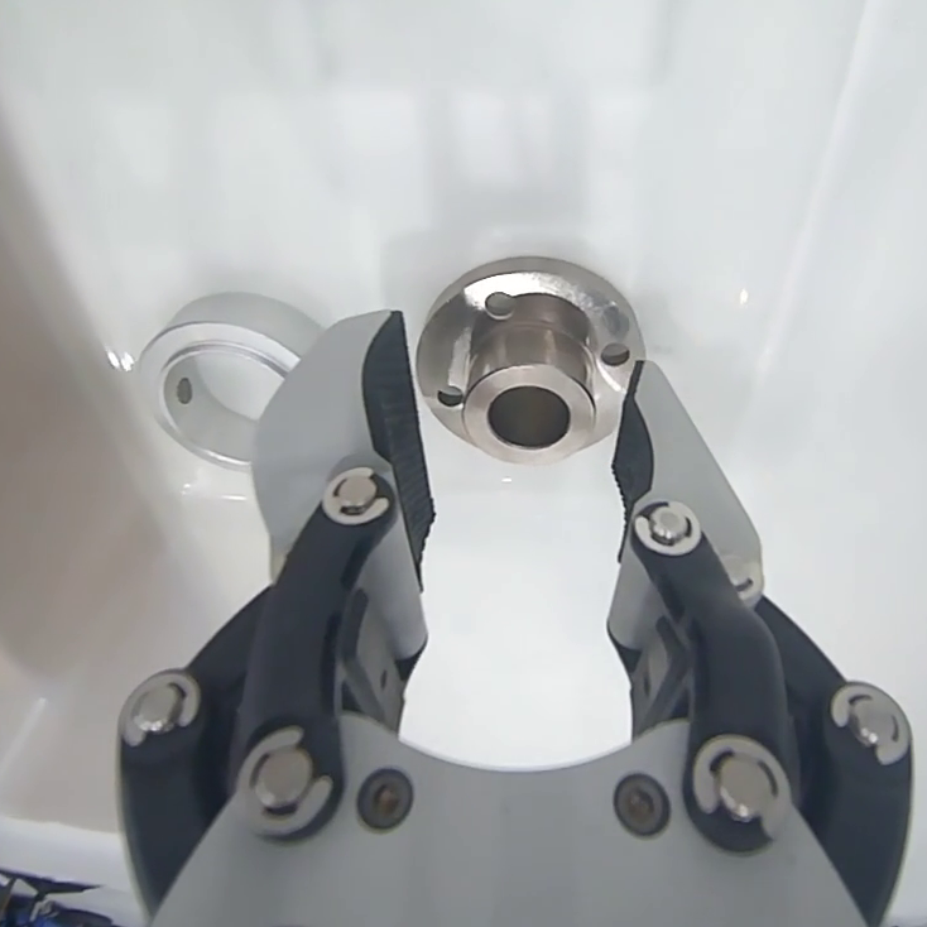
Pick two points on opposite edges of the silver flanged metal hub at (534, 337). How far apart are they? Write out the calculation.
Physical span ≈ 4.6 cm
Edges: (490, 455), (564, 261)
Span in the image = √((564 - 490)² + (455 - 261)²) = 208 px
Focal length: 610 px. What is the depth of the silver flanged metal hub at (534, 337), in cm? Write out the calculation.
Depth = focal length · physical span / span in the image = 610 · 4.6 / 208 = 13.5 cm
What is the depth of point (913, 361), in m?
0.151
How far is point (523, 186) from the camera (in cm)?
12.7
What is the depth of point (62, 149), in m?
0.122
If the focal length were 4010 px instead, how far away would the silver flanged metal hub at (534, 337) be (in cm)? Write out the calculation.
Depth = focal length · physical span / span in the image = 4010 · 4.6 / 208 = 88.7 cm
